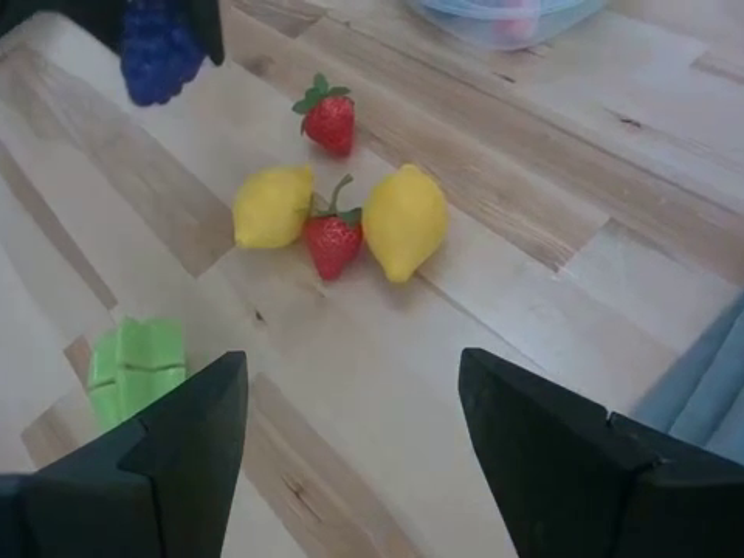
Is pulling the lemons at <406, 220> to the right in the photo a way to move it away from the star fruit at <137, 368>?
Yes.
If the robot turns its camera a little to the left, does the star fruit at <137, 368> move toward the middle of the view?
Yes.
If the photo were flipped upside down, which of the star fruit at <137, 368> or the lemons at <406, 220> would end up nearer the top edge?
The star fruit.
